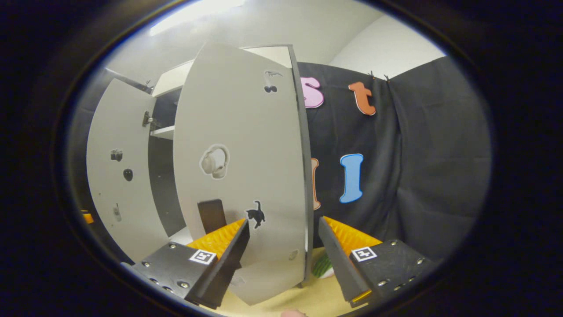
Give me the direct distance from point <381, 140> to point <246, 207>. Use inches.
35.6

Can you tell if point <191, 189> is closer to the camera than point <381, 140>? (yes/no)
yes

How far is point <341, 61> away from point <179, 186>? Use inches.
91.4

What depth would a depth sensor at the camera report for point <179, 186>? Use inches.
6.6

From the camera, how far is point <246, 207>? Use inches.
9.6

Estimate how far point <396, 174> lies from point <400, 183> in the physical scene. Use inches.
3.6

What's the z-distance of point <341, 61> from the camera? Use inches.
55.2

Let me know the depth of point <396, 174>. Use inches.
29.7

